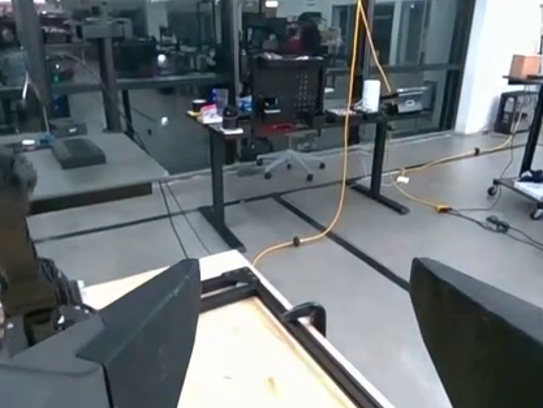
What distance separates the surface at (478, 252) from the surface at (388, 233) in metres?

approx. 0.60 meters

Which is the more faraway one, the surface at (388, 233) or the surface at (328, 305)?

the surface at (388, 233)

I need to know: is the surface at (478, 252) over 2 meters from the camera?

yes

